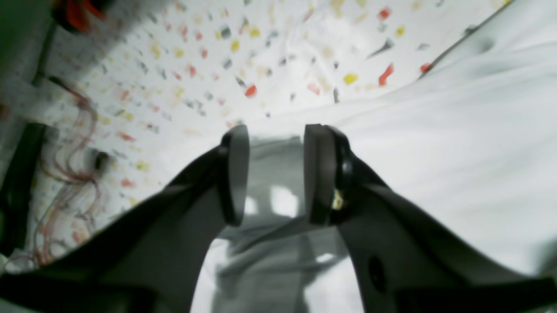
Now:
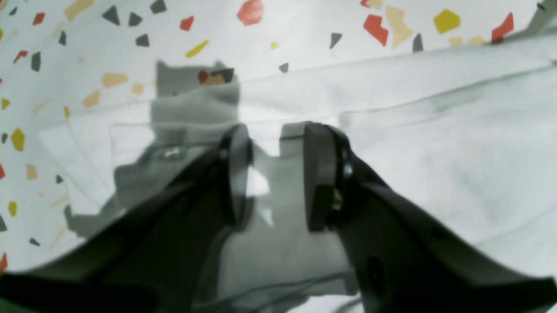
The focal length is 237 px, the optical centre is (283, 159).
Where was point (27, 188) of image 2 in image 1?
[149, 191]
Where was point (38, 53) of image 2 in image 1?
[158, 126]
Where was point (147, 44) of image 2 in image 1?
[203, 116]
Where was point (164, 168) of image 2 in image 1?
hidden
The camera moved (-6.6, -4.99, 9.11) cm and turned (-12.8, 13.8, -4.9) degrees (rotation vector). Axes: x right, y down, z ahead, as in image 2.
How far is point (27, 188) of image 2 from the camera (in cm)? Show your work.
Same point in image 1: (149, 191)
Lens distortion: too large to triangulate
Depth by eye ≈ 12.5 cm
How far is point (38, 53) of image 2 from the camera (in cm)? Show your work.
Same point in image 1: (158, 126)
Lens distortion: too large to triangulate
Depth by eye ≈ 11.9 cm
